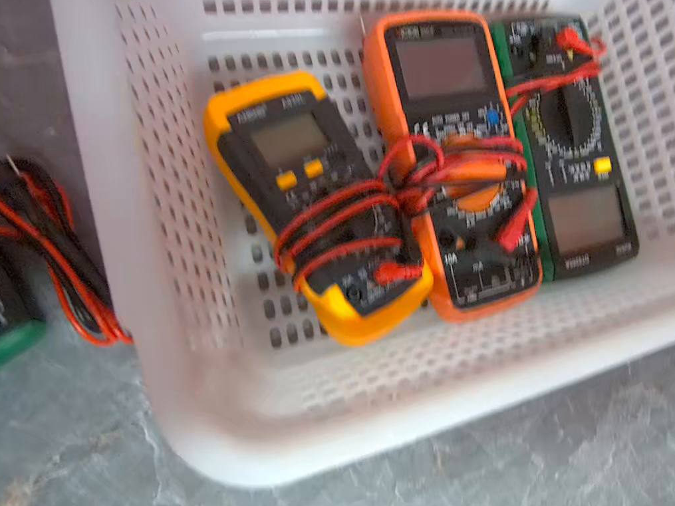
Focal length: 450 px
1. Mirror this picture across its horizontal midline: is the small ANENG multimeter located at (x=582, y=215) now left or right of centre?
right
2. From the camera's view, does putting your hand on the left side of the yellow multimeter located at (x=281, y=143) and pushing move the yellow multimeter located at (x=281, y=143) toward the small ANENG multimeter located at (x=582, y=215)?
yes
